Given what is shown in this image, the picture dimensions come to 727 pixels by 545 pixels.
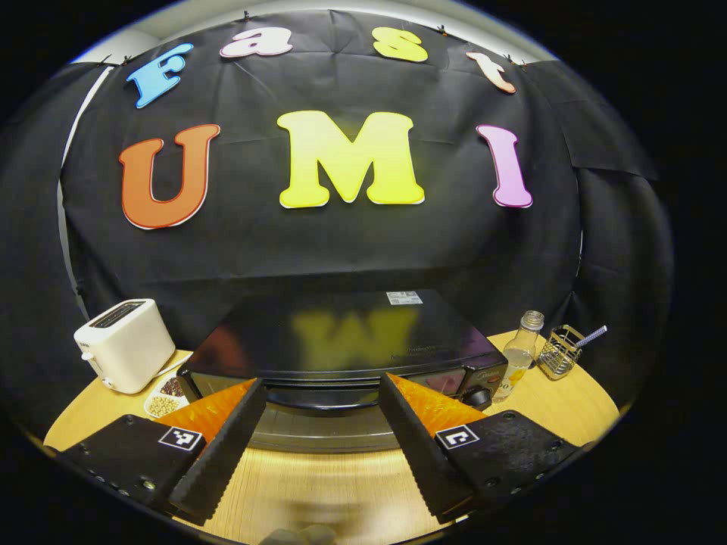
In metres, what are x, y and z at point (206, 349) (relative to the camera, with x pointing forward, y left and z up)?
(0.190, 0.152, -0.087)

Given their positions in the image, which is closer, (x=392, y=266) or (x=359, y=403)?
(x=359, y=403)

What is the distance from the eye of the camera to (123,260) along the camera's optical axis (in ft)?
1.236

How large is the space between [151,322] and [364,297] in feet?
1.402

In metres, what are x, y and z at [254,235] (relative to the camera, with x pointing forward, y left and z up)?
(0.457, 0.221, 0.090)

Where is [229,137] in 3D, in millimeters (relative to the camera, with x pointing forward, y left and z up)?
(406, 288, 357)

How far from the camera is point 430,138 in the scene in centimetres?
49.9

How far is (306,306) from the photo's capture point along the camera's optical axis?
11.82 inches

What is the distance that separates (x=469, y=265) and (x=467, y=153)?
0.328 m

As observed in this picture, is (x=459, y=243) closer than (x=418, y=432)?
No

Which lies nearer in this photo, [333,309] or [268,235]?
[333,309]

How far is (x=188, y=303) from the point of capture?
442mm

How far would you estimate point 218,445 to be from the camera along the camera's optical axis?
5.5 centimetres

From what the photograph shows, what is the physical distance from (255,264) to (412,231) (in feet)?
1.134

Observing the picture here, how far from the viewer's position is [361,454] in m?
0.228

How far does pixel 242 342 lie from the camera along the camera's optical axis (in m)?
0.210

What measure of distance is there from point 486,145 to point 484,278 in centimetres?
41.0

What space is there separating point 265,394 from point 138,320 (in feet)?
1.282

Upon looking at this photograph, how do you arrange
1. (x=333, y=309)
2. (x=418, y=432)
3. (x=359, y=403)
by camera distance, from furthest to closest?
(x=333, y=309)
(x=359, y=403)
(x=418, y=432)

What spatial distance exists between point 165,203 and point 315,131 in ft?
1.287

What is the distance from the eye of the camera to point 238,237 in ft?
1.474

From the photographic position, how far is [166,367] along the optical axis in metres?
0.345

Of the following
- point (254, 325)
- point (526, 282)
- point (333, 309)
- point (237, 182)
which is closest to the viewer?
point (254, 325)
